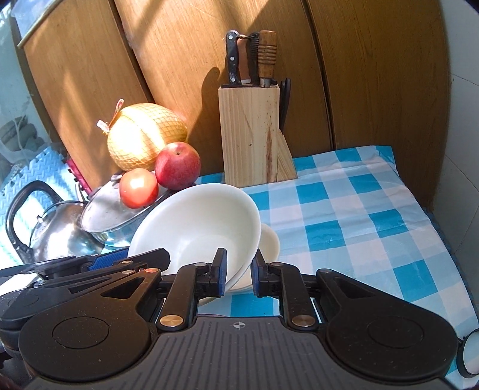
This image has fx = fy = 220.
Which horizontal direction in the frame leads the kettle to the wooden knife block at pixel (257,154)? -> Right
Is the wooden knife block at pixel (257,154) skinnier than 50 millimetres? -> No
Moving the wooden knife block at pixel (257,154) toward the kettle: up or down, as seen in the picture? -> Down
